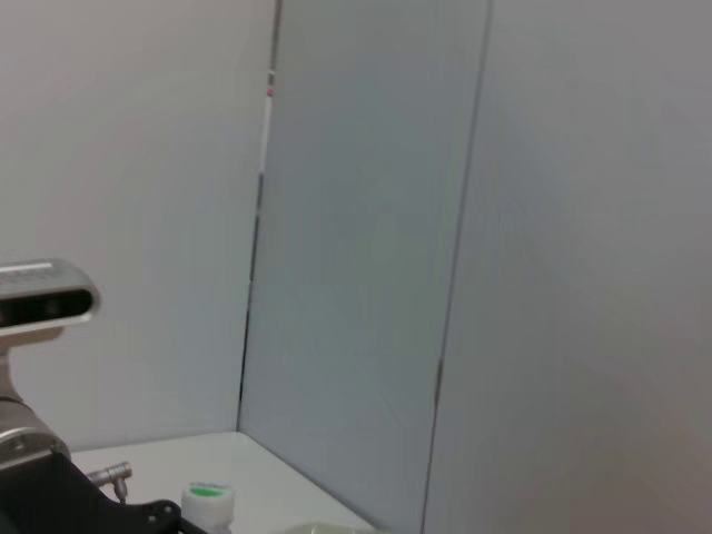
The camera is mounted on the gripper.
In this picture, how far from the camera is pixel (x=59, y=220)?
32.9 in

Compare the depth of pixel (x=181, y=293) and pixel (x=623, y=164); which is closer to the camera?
Pixel (x=623, y=164)

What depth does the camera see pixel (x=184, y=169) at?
36.2 in

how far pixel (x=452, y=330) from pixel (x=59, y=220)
20.0 in

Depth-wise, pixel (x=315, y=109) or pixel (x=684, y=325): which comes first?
Pixel (x=684, y=325)

